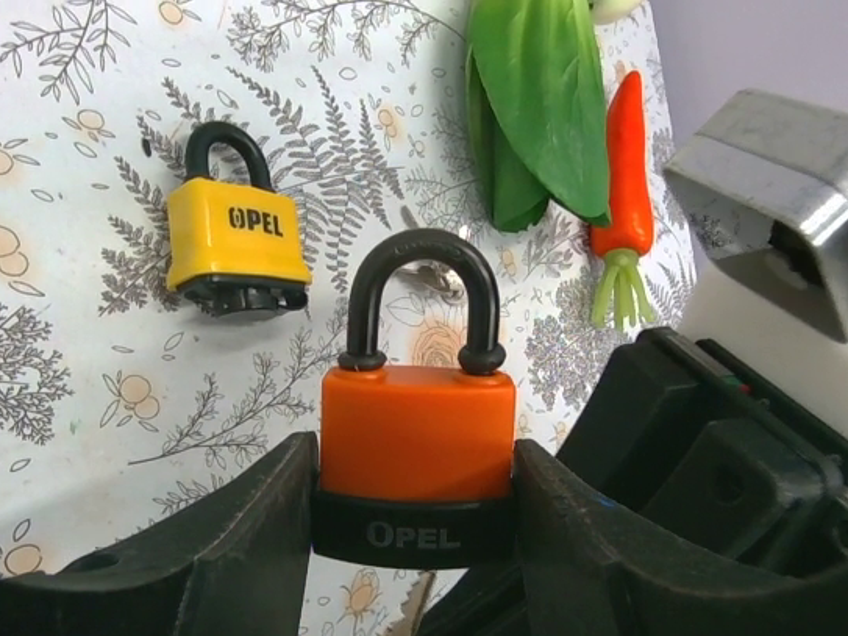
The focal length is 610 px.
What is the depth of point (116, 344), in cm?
20.4
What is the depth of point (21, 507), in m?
0.182
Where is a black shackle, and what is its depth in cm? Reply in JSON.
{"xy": [438, 246], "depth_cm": 12.5}
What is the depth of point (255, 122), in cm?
24.6
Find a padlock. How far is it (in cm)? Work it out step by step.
Position in the image: (233, 232)
Endpoints: (169, 217), (297, 217)
Apparent size = 297 - 169 = 128 px
True size ≈ 4.5 cm
Depth = focal length · true size / apparent size = 610 · 4.5 / 128 = 21.4 cm
